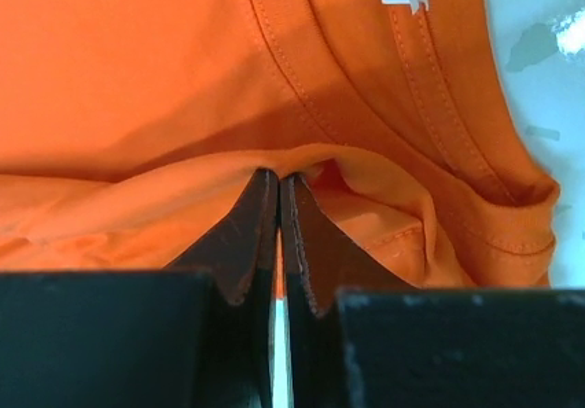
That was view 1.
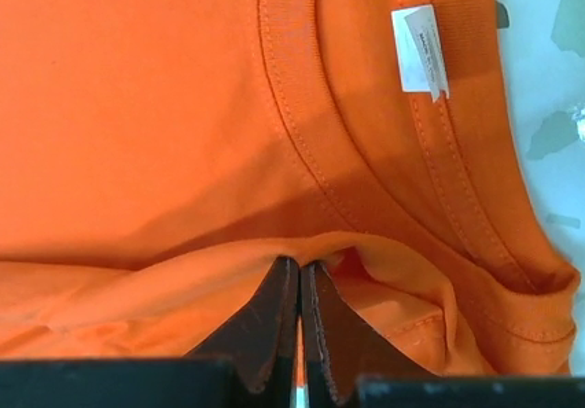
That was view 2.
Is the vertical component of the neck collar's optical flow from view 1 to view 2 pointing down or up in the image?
down
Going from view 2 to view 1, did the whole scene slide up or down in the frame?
up
